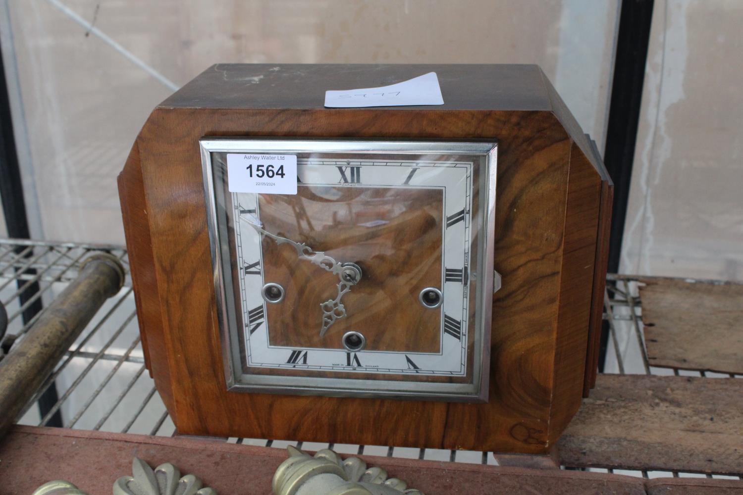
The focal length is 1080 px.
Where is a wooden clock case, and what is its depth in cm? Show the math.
Position in the image: (523, 253)
Edges: (126, 231), (605, 272)
Size in pixels = sqrt((605 - 126)^2 + (272 - 231)^2) = 481 px
Real size ≈ 28.4 cm
Distance from the camera = focal length * real size / size in pixels = 1080 * 28.4 / 481 = 63.8 cm
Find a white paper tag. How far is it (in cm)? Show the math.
Position in the image: (390, 94)
Edges: (326, 102), (441, 88)
Size in pixels = sqrt((441 - 326)^2 + (102 - 88)^2) = 116 px
Real size ≈ 6.7 cm
Distance from the camera = focal length * real size / size in pixels = 1080 * 6.7 / 116 = 62.4 cm
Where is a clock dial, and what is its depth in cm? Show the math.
Position in the image: (358, 274)
Edges: (218, 290), (485, 259)
Size in pixels = sqrt((485 - 218)^2 + (290 - 259)^2) = 269 px
Real size ≈ 16.0 cm
Distance from the camera = focal length * real size / size in pixels = 1080 * 16.0 / 269 = 64.2 cm
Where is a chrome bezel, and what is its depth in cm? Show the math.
Position in the image: (353, 383)
Edges: (208, 215), (489, 325)
Size in pixels = sqrt((489 - 208)^2 + (325 - 215)^2) = 302 px
Real size ≈ 17.9 cm
Distance from the camera = focal length * real size / size in pixels = 1080 * 17.9 / 302 = 64.0 cm
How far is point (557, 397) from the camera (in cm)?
65.3
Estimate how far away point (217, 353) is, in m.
0.66
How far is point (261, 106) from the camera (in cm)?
61.1
